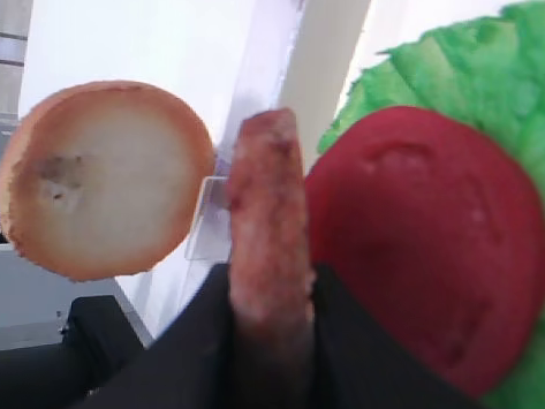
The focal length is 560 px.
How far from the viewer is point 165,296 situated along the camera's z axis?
33.8cm

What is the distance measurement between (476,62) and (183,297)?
0.22m

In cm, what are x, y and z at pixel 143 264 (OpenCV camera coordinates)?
(-6.2, 2.9, 27.0)

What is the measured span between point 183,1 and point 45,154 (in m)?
0.15

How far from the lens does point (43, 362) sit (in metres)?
0.37

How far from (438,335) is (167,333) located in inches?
3.08

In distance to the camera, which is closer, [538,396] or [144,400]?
[144,400]

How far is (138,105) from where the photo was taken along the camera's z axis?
24.5 cm

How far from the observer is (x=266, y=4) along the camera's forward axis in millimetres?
229

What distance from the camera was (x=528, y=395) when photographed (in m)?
0.13

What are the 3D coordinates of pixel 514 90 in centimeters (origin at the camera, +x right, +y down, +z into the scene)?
(5.9, -2.8, 13.8)

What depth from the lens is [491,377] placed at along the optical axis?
5.18 inches

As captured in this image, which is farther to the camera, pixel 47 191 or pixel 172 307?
pixel 172 307

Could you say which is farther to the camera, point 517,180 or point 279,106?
point 279,106

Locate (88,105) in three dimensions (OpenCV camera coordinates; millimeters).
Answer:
(-76, -41, 232)

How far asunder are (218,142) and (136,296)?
0.462ft

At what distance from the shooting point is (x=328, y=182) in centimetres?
16.9

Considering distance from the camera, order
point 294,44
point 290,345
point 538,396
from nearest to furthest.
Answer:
point 290,345, point 538,396, point 294,44

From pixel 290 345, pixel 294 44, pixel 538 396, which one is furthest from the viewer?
pixel 294 44

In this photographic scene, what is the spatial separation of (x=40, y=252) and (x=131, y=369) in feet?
0.58

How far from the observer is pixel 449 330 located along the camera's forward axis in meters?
0.14

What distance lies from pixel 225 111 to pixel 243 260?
20.7cm

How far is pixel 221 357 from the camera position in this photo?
87 mm
